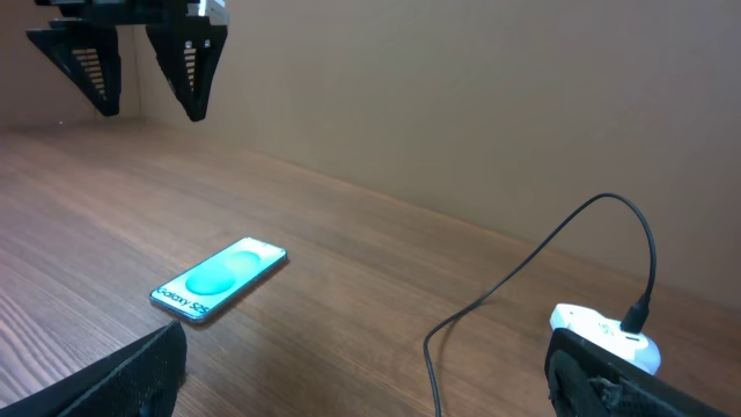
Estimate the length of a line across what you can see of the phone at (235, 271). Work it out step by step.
Physical size ≈ 14.1 cm
Edge pixels: (171, 310), (278, 246)
Size in pixels = √((278 - 171)² + (310 - 246)²) = 125 px
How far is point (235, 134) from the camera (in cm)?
83.7
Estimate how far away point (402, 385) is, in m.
0.31
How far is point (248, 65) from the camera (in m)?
0.76
